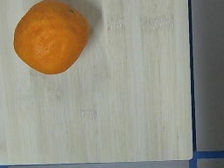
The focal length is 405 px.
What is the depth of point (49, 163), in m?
0.499
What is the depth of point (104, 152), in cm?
49.5
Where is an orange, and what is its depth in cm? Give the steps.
Pixel: (52, 37)
Edge pixels: (28, 65), (73, 8)
Size in pixels = √((73 − 28)² + (65 − 8)²) = 73 px
True size ≈ 7.5 cm
Distance = focal length × true size ÷ size in pixels = 405 × 7.5 ÷ 73 = 41.6 cm
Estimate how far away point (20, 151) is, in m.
0.496
